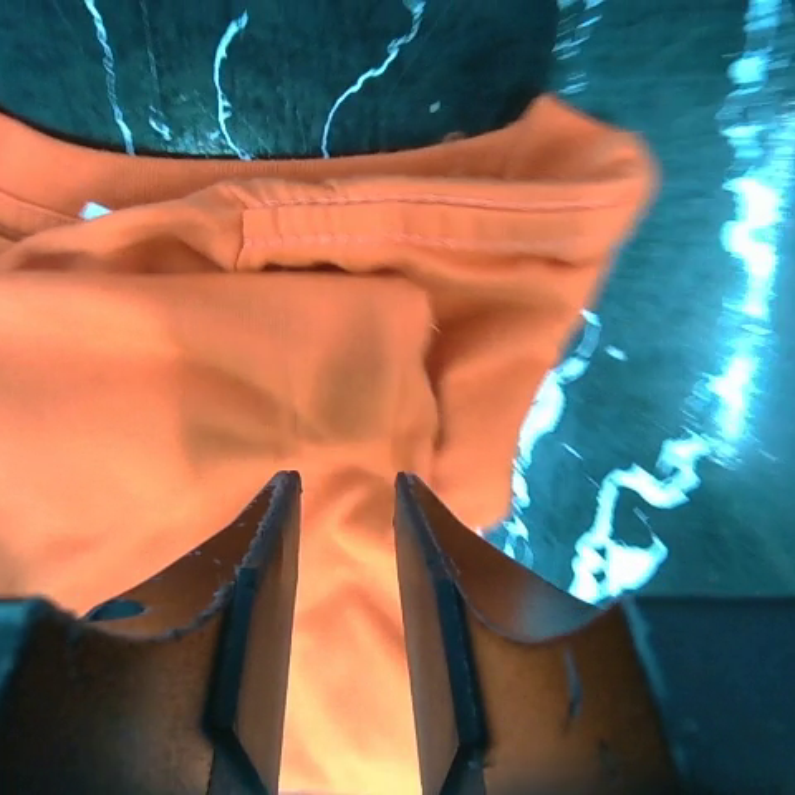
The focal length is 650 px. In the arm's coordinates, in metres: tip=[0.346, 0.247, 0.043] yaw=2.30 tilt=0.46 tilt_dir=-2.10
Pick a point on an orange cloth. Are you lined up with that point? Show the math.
Orange cloth: at (58, 396)
Going straight down, the gripper lands at: (350, 465)
Error right in the picture ≈ -0.068 m
Error up in the picture ≈ 0.019 m
Picture right, in the arm's axes = (cos(yaw), sin(yaw)) = (cos(2.30), sin(2.30)) = (-0.666, 0.746)
Picture up, in the arm's axes = (-sin(yaw), cos(yaw)) = (-0.746, -0.666)
Move = error right * picture right + error up * picture up = -0.068 * (-0.666, 0.746) + 0.019 * (-0.746, -0.666) = (0.031, -0.063) m
Target = tip + move = (0.346, 0.247) + (0.031, -0.063) = (0.377, 0.184) m
Distance to move = sqrt(0.031^2 + (-0.063)^2) = 0.070 m
Lined up (within 0.02 m)? 0.070 >= 0.02, so no
